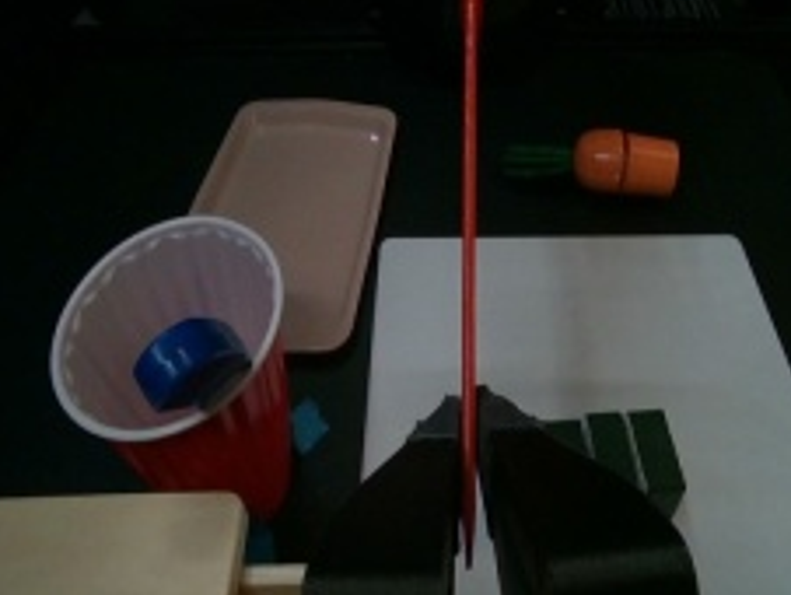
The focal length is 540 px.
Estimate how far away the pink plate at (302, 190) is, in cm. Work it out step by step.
Actual size ≈ 13.9 cm
Opposite edges: (196, 199), (374, 238)
Size in pixels = √((374 - 196)² + (238 - 199)²) = 182 px
Depth = focal length × actual size / size in pixels = 540 × 13.9 / 182 = 41.2 cm
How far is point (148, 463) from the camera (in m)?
0.229
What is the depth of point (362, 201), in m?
0.407
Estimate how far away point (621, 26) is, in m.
0.523
